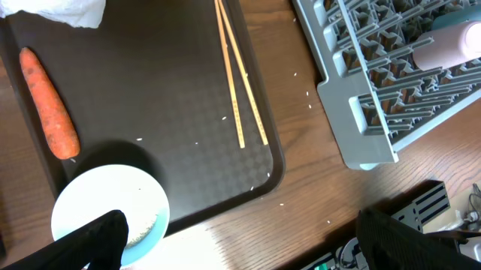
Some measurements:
- With pixel x increasing to the right, is the carrot's x-coordinate minus the image centre's x positive or negative?
A. positive
B. negative
- B. negative
- Seen through the front of a slide of this image, which side holds the white napkin @ x=77, y=12, left or right?
A. right
B. left
- B. left
- If someone crossed the carrot over to the gripper's opposite side, would it move left or right as seen by the camera?
A. left
B. right
- B. right
